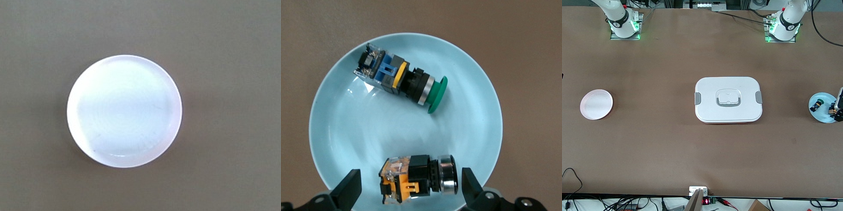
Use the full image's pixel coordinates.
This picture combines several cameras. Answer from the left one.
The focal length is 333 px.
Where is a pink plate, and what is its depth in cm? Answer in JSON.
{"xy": [123, 111], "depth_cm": 54.8}
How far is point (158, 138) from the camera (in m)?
0.56
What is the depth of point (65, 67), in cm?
53.8
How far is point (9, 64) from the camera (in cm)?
53.6
